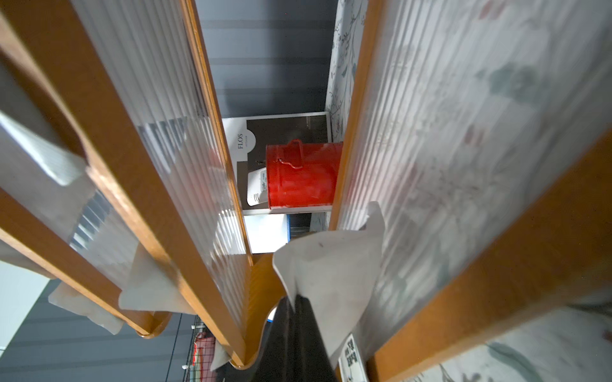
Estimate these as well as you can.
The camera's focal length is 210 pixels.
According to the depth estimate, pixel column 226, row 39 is 39.8 cm from the camera.
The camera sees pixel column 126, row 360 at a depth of 60.5 cm.
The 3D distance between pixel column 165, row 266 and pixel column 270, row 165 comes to 18.4 cm.
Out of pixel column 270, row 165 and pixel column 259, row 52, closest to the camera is pixel column 270, row 165.
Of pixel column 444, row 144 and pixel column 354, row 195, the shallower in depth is pixel column 444, row 144.
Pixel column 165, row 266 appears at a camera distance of 11.7 cm.
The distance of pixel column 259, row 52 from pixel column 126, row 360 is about 83.4 cm.
